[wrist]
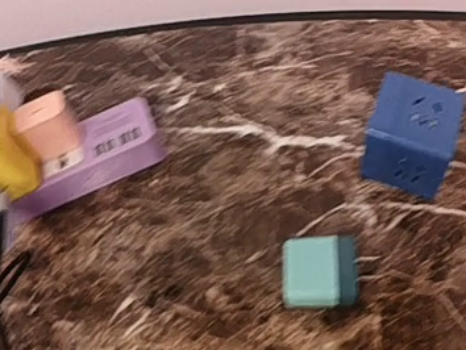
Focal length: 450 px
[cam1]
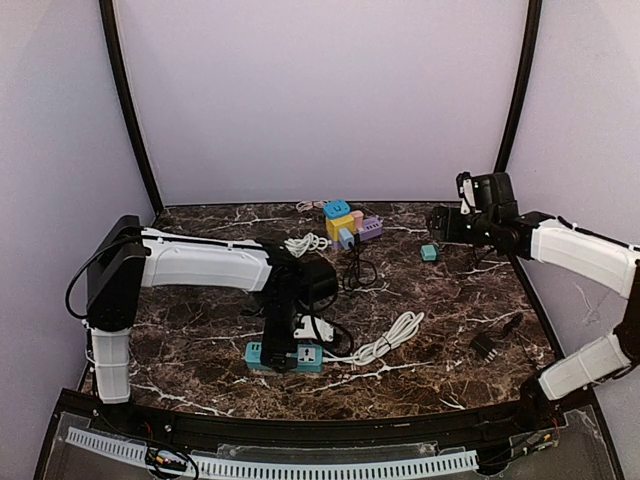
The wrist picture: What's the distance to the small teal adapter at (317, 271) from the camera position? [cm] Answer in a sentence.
The camera is separated from the small teal adapter at (317, 271) by 27.0 cm.

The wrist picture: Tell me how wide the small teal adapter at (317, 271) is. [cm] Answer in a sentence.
The real-world width of the small teal adapter at (317, 271) is close to 4.7 cm.

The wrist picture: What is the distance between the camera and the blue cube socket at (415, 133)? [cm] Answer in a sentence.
The estimated depth of the blue cube socket at (415, 133) from the camera is 26.6 cm.

